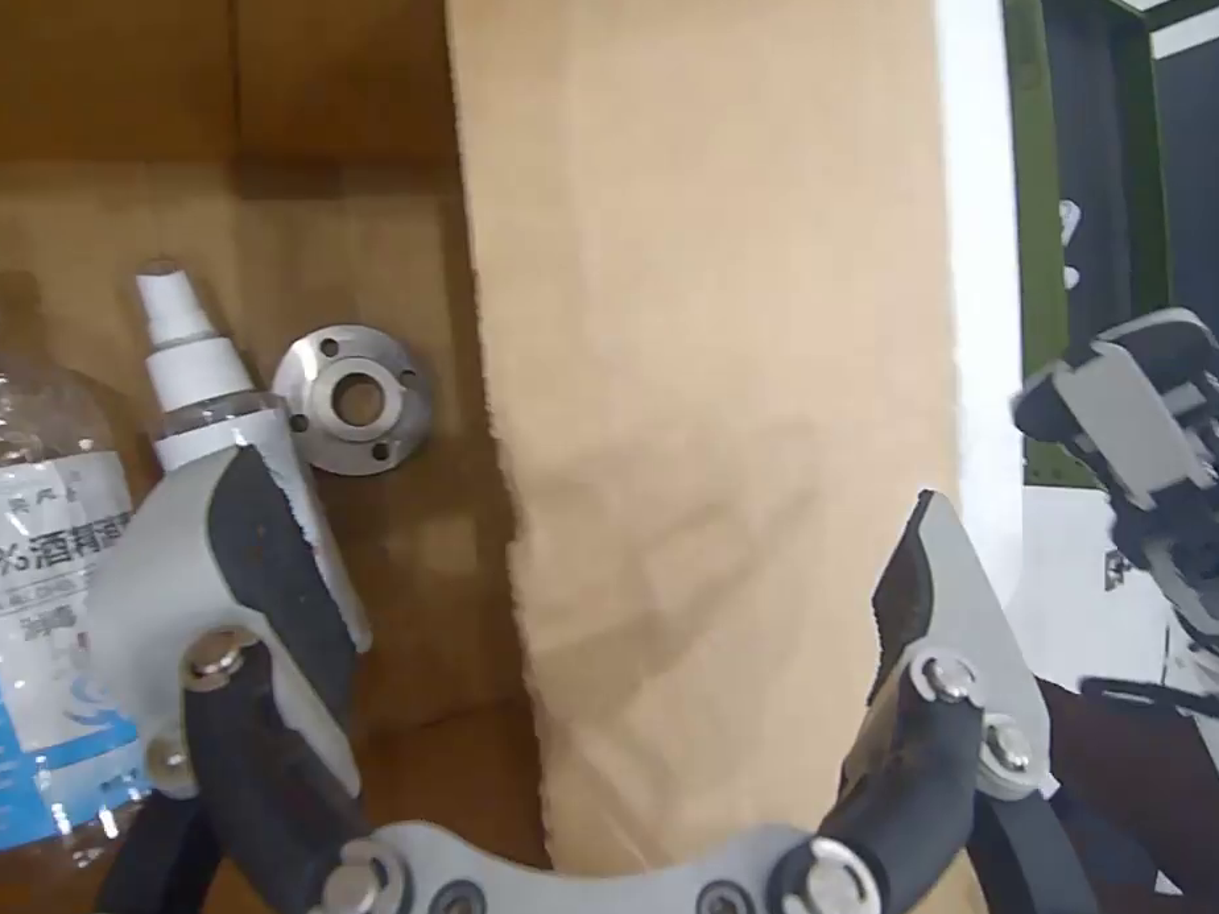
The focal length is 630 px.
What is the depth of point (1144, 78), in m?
0.89
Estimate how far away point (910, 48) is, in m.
0.16
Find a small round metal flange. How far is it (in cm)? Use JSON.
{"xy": [351, 401], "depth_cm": 24.0}
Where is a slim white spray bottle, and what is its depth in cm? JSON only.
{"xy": [201, 358], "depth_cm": 19.1}
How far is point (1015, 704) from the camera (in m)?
0.08
